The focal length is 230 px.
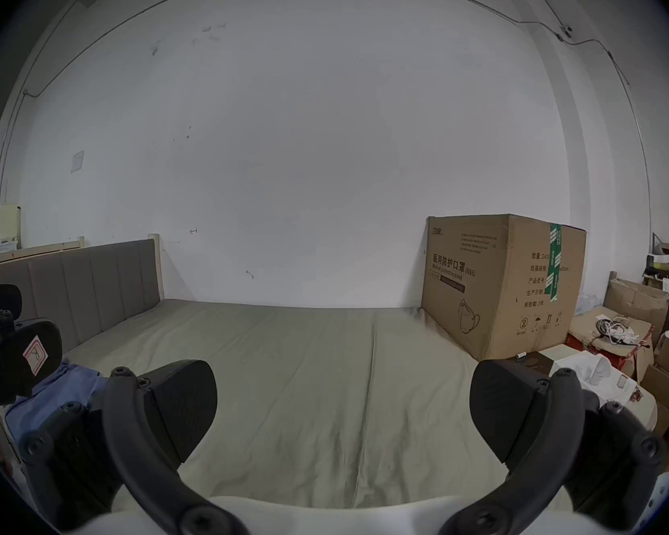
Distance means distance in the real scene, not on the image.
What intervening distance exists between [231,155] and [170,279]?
2.552 feet

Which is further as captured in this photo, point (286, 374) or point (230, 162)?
point (230, 162)

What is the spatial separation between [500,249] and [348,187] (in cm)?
73.6

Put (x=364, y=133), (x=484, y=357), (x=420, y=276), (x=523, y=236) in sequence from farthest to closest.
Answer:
(x=420, y=276) → (x=364, y=133) → (x=484, y=357) → (x=523, y=236)

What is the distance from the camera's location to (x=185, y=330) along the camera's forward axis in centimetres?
77.6

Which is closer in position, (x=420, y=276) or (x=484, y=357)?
(x=484, y=357)

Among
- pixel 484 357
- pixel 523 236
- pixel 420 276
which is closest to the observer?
pixel 523 236

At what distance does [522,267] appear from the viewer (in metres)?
0.55

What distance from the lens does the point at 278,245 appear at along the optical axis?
1.10 meters

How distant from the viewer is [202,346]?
0.68 m

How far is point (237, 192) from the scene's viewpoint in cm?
104.1

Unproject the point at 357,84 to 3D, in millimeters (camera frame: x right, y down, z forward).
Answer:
(114, -967, 949)

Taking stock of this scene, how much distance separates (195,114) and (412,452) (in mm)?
1653

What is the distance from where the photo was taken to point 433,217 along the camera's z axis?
41.17 inches

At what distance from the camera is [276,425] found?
405 millimetres

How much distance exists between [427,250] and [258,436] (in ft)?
3.56

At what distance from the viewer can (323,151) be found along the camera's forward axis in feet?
3.35

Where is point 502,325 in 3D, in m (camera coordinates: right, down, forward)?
(0.530, 0.191, 0.582)

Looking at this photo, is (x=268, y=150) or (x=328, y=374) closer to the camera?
(x=328, y=374)

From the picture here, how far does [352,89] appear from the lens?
954 mm

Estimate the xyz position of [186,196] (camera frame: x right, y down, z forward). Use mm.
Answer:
(-806, -375, 1027)

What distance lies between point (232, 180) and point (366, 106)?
2.596 ft

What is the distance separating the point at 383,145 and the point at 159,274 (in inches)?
55.87
